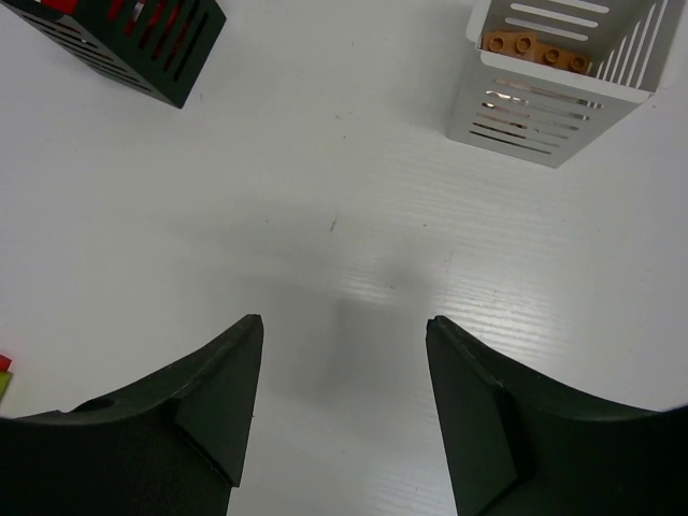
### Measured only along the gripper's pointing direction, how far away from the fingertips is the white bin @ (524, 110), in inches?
4.5 in

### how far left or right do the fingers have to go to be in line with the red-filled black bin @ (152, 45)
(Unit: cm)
left: 11.5 cm

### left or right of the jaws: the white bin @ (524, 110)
right

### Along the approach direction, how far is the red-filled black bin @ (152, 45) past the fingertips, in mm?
182 mm

